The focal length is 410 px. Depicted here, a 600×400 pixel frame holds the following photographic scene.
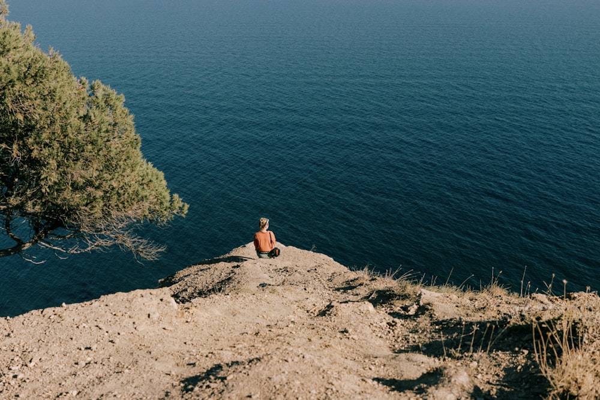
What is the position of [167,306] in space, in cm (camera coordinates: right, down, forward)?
(-506, 409, 1577)

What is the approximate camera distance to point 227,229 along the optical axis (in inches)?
2189

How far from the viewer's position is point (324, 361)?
10.4m

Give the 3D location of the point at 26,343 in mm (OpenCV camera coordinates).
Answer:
(-8710, 4570, 13141)

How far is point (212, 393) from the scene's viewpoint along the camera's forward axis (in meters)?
9.04

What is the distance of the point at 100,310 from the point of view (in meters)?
15.0

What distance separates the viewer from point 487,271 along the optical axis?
47.9m

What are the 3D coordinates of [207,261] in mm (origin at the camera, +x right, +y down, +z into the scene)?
(-6292, 4194, 27984)

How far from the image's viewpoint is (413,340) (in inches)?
494

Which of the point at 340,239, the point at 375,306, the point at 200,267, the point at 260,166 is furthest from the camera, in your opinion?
the point at 260,166

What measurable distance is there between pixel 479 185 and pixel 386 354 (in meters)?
55.8

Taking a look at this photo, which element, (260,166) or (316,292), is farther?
(260,166)

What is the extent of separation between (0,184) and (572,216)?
60404mm

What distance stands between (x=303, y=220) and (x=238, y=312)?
4133cm

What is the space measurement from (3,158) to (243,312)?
12.0 metres

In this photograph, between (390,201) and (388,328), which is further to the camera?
(390,201)

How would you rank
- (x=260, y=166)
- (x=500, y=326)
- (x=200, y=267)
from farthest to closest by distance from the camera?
1. (x=260, y=166)
2. (x=200, y=267)
3. (x=500, y=326)

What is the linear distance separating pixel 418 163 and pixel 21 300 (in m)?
57.2

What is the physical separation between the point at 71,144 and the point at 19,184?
10.1ft

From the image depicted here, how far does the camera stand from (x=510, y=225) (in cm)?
5353

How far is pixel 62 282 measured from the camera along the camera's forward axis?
4609 cm

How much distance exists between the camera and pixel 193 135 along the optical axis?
258ft
